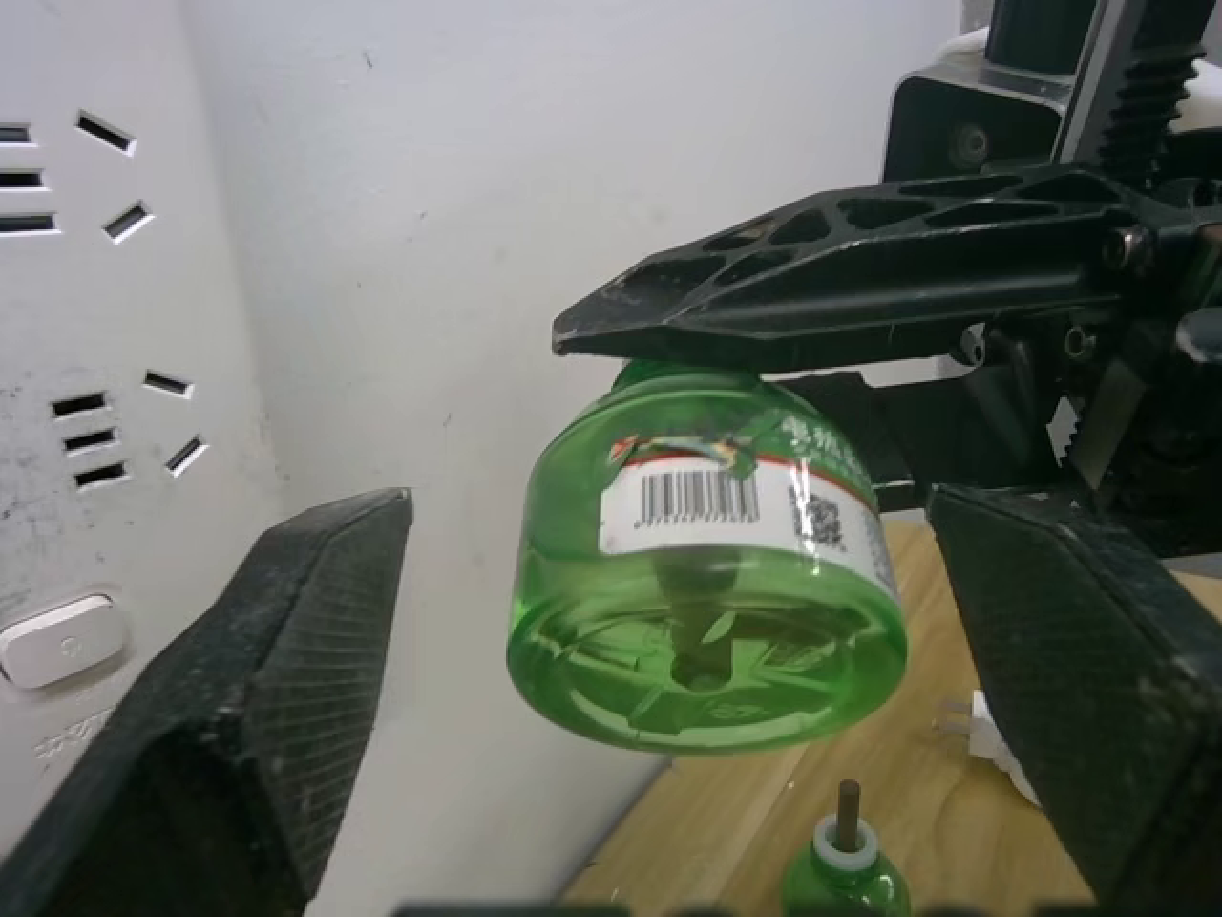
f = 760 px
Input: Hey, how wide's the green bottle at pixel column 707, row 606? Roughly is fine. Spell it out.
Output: Forty-one millimetres
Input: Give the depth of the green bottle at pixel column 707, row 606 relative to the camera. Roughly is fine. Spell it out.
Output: Seventy-six millimetres
